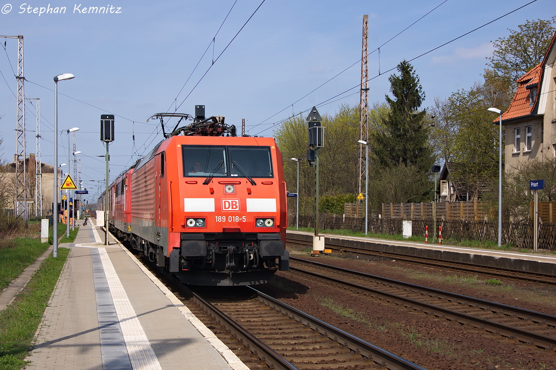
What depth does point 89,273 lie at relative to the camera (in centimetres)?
1516

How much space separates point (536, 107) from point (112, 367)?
3303cm

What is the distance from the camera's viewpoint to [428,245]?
26.2 meters

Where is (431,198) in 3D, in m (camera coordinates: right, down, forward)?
(11.30, 1.00, 40.44)

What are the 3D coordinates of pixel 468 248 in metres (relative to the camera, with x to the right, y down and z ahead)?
(8.53, 2.85, 24.69)

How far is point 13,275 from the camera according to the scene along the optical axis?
13.9 metres

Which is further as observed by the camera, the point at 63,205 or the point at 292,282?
the point at 63,205

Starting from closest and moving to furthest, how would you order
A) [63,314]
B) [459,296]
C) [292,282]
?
[63,314] → [459,296] → [292,282]

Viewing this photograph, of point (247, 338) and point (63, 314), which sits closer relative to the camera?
point (247, 338)

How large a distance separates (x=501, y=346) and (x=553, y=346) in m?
0.65

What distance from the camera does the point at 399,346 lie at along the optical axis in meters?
7.61

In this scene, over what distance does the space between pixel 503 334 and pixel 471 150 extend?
36.9 meters

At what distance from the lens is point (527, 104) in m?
34.8

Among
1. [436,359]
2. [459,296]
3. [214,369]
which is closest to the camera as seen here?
[214,369]

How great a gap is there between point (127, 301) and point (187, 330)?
9.93 feet

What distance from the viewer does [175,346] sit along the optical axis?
6852 mm

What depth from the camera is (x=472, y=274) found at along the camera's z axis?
16.5m

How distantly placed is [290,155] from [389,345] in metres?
48.5

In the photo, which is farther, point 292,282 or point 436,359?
point 292,282

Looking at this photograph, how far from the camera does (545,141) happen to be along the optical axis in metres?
32.5

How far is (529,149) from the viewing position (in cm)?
3459

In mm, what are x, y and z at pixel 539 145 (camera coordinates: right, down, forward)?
(15862, -2400, 33344)

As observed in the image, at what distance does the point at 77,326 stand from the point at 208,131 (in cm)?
612
